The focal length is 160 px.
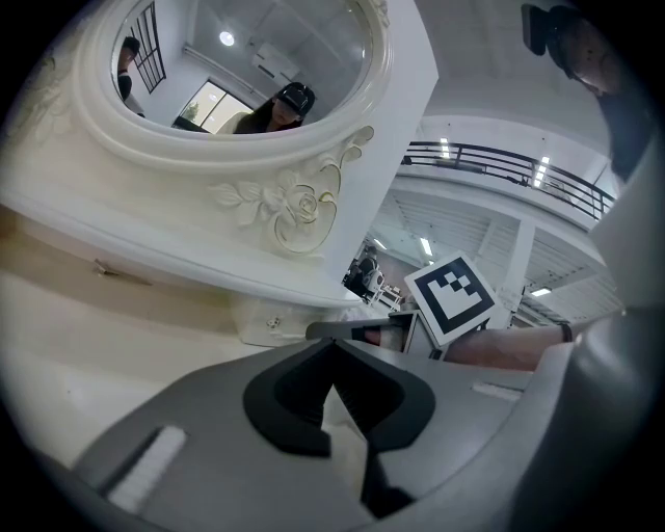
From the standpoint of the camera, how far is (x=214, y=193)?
0.168 m

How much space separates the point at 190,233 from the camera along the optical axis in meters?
0.159

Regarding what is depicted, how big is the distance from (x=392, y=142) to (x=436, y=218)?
3.376m

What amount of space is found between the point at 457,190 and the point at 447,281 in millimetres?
2744

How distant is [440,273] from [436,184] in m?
2.825

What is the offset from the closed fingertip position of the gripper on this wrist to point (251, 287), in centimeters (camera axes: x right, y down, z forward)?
(-7.6, -3.4, 1.3)

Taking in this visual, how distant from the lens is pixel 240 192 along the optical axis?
190mm

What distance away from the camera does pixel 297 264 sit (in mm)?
299

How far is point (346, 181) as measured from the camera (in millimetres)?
323

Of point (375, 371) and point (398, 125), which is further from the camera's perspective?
point (398, 125)

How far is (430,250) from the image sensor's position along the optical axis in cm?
395.7

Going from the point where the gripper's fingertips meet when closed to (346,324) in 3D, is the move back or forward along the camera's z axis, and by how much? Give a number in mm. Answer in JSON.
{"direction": "forward", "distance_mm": 42}

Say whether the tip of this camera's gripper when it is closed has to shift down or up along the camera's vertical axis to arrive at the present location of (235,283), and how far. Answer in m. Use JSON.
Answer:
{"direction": "up", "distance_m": 0.038}

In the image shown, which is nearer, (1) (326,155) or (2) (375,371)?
(2) (375,371)

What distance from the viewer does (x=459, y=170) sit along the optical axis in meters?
1.812

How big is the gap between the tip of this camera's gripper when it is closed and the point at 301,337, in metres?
0.115

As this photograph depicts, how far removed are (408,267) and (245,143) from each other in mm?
5457

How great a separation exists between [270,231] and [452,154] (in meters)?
3.723

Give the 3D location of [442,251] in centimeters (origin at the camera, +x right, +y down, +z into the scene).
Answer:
(300.9, -33.6, 377.7)

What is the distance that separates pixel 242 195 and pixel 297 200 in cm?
8.2

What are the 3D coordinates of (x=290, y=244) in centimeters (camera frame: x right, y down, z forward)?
(-7.6, -3.5, 27.6)

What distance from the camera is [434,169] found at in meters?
2.068

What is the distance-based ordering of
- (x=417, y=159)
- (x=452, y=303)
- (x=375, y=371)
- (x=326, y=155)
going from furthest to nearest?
(x=417, y=159) > (x=326, y=155) > (x=452, y=303) > (x=375, y=371)

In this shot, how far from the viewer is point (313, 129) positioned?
19.9cm

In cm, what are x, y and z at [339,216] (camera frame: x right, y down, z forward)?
(1.6, -11.1, 35.5)

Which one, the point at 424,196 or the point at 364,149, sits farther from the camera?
the point at 424,196

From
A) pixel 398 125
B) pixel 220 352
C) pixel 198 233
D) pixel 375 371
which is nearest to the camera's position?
pixel 375 371
